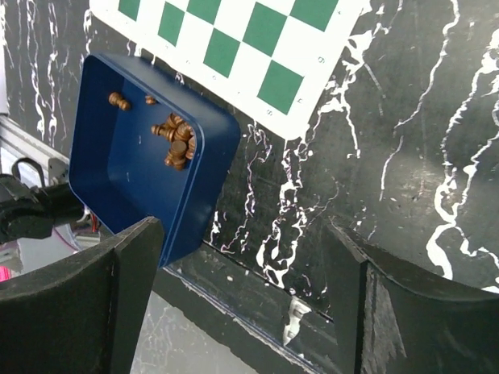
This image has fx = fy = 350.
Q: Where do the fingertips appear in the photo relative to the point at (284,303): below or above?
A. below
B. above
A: B. above
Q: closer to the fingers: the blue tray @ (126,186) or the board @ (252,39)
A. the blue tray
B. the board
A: B. the board
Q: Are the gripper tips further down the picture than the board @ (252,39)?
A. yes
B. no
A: A. yes
